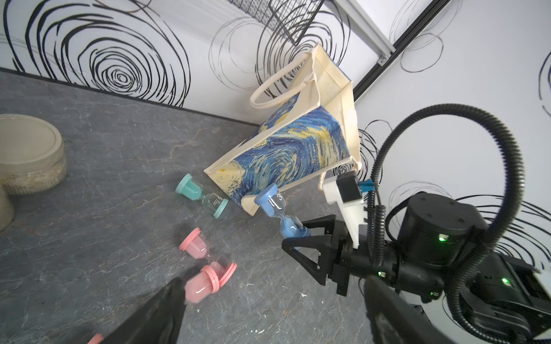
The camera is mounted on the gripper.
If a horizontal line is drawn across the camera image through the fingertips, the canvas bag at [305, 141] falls above it.
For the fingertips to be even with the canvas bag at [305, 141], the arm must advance 31.0 cm.
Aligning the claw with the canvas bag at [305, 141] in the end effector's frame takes 6.3 cm right and 3.2 cm down.
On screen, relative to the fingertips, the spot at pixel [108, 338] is lower.
